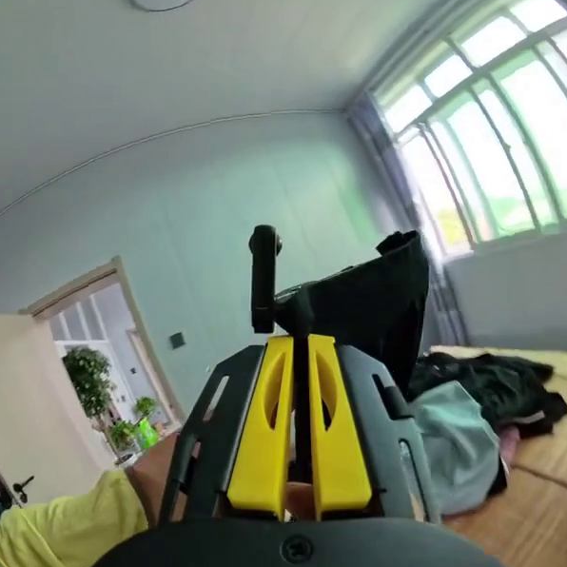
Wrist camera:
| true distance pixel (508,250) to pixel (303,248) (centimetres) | 176 |
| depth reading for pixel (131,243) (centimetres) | 193 |
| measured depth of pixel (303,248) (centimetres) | 233 |
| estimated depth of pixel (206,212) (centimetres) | 214 |
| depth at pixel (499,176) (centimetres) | 171 |
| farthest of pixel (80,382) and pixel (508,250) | pixel (80,382) |
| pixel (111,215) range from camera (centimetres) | 191 |
